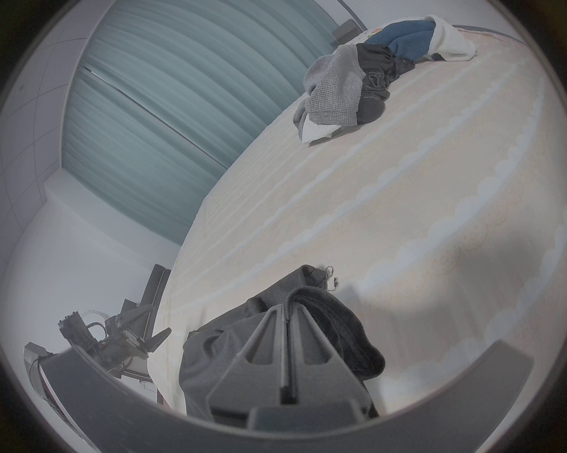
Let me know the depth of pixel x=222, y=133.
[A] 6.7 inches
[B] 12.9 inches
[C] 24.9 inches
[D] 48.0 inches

[D] 48.0 inches

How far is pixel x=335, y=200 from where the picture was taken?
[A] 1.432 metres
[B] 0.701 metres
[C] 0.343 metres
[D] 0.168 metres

[D] 0.168 metres

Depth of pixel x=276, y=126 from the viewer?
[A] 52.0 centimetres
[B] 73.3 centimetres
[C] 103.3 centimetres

[B] 73.3 centimetres

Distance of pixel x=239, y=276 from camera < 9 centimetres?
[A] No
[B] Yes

[A] No

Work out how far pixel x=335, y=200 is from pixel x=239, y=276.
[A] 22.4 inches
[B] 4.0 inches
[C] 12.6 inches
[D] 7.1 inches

[D] 7.1 inches

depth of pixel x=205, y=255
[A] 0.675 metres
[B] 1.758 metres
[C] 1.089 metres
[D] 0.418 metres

[D] 0.418 metres

